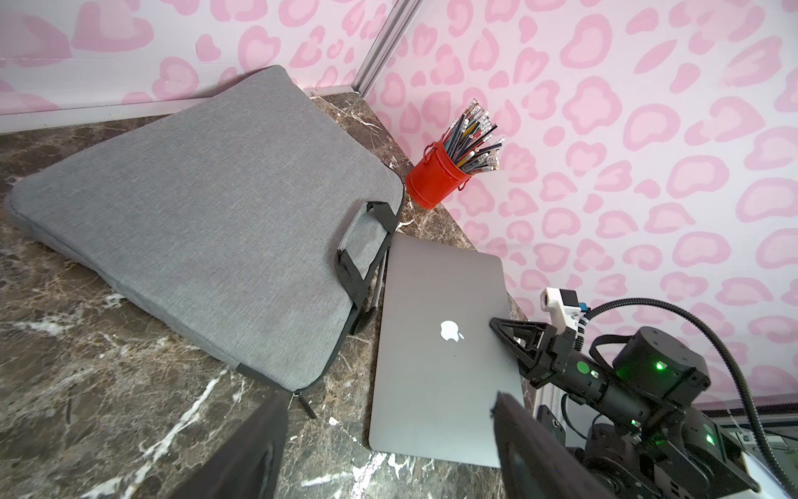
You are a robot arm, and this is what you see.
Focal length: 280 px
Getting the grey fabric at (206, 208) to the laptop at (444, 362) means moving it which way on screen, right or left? right
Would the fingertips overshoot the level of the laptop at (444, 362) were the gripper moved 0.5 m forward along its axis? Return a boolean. true
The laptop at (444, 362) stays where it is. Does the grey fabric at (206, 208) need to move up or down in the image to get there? down
